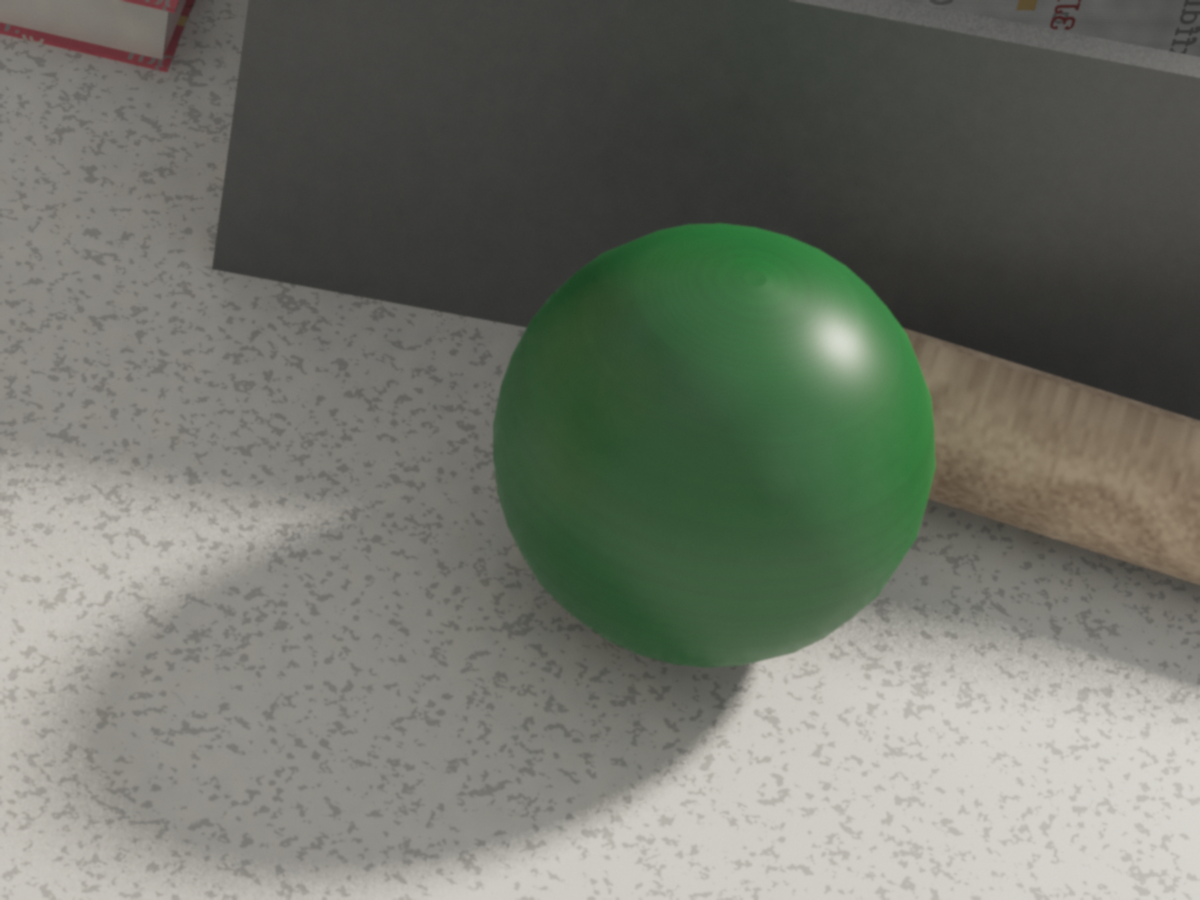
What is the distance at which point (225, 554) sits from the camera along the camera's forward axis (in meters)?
0.69

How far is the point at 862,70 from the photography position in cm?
69.4

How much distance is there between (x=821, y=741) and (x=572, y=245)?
0.10m

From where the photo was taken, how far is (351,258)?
72.9 centimetres

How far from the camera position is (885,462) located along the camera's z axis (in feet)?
2.13

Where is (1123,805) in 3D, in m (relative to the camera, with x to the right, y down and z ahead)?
(0.080, 0.054, 0.676)

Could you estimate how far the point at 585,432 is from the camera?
0.64 m

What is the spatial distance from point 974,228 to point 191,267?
12.9 centimetres

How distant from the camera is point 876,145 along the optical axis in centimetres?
70.3

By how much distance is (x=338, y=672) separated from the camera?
0.67 metres

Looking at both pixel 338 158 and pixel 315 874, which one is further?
pixel 338 158

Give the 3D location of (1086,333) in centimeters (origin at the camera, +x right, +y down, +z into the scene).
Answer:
(7.9, -1.9, 72.5)

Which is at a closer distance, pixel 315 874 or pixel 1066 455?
pixel 315 874

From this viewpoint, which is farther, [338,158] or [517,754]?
[338,158]

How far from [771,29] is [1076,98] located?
49 mm

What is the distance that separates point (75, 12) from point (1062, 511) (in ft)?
0.64

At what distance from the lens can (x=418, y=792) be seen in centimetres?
65.5
